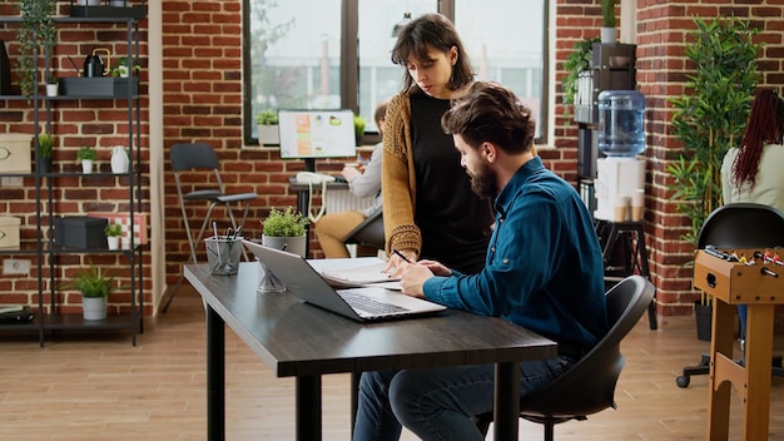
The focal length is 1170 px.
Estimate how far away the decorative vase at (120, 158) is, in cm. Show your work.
Opposite edges: (120, 145), (120, 174)
True size ≈ 15.5 cm
Apparent size = 174 − 145 = 29 px
Depth = focal length × true size ÷ apparent size = 1170 × 15.5 ÷ 29 = 625.3 cm
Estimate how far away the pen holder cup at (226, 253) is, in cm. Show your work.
Opposite edges: (224, 236), (224, 275)
True size ≈ 11.5 cm
Apparent size = 275 − 236 = 39 px
Depth = focal length × true size ÷ apparent size = 1170 × 11.5 ÷ 39 = 345.0 cm
